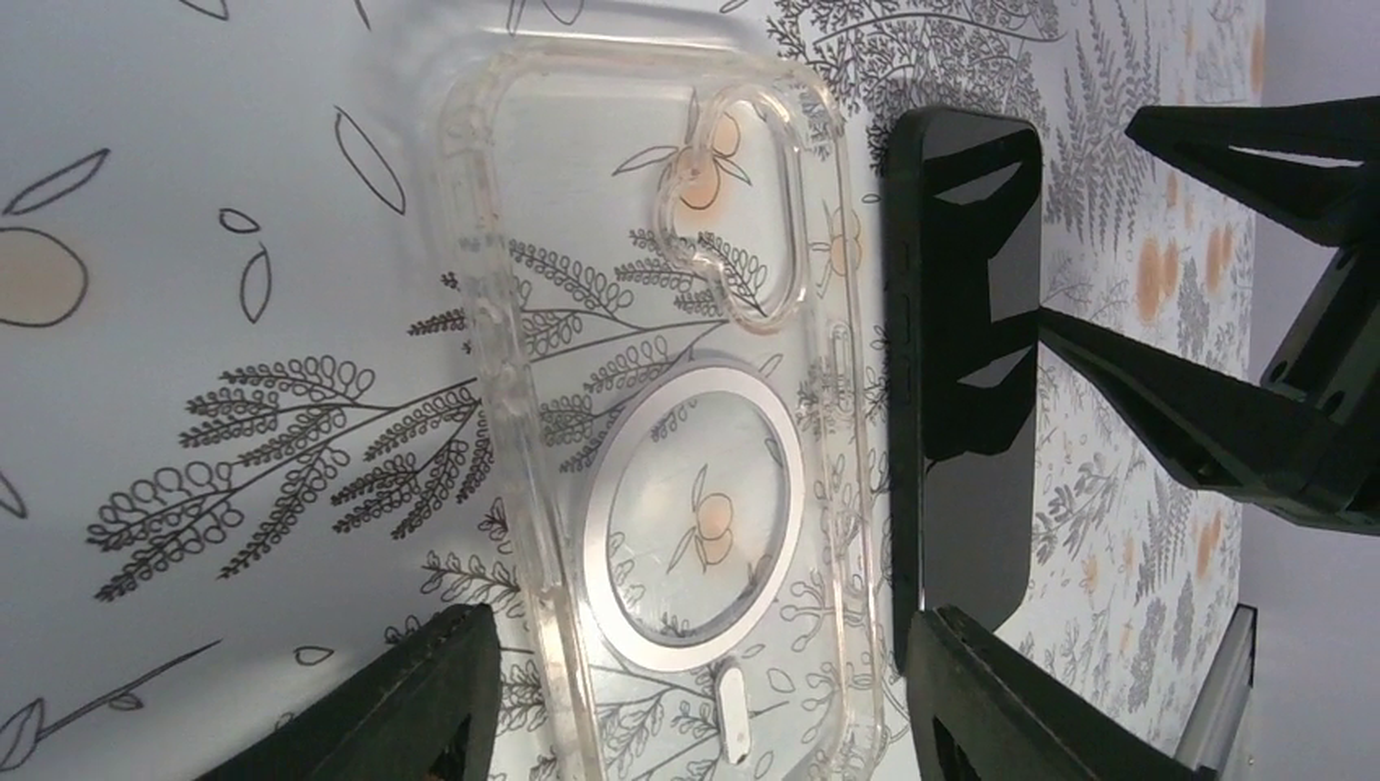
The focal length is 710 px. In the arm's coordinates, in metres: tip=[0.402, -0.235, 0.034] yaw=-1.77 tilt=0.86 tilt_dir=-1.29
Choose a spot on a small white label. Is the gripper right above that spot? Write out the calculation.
Small white label: at (731, 692)
Going straight down, the gripper lands at: (601, 599)
Gap right in the picture ≈ 0.031 m
Gap up in the picture ≈ -0.027 m
Picture right, in the arm's axes = (cos(yaw), sin(yaw)) = (cos(-1.77), sin(-1.77)) = (-0.198, -0.980)
Picture up, in the arm's axes = (-sin(yaw), cos(yaw)) = (0.980, -0.198)
Move = gap right · picture right + gap up · picture up = 0.031 · (-0.198, -0.980) + (-0.027) · (0.980, -0.198) = (-0.033, -0.025) m
Target = tip + move = (0.402, -0.235) + (-0.033, -0.025) = (0.369, -0.260) m
Length of the move = √((-0.033)² + (-0.025)²) = 0.041 m
Lined up (within 0.02 m)? 0.041 ≥ 0.02, so no
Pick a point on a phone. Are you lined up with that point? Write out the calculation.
Phone: at (965, 161)
Going straight down, the gripper lands at: (601, 599)
Gap right in the picture ≈ 0.105 m
Gap up in the picture ≈ 0.082 m
Picture right, in the arm's axes = (cos(yaw), sin(yaw)) = (cos(-1.77), sin(-1.77)) = (-0.198, -0.980)
Picture up, in the arm's axes = (-sin(yaw), cos(yaw)) = (0.980, -0.198)
Move = gap right · picture right + gap up · picture up = 0.105 · (-0.198, -0.980) + 0.082 · (0.980, -0.198) = (0.060, -0.119) m
Target = tip + move = (0.402, -0.235) + (0.060, -0.119) = (0.462, -0.354) m
Length of the move = √(0.060² + (-0.119)²) = 0.133 m
Lined up (within 0.02 m)? 0.133 ≥ 0.02, so no
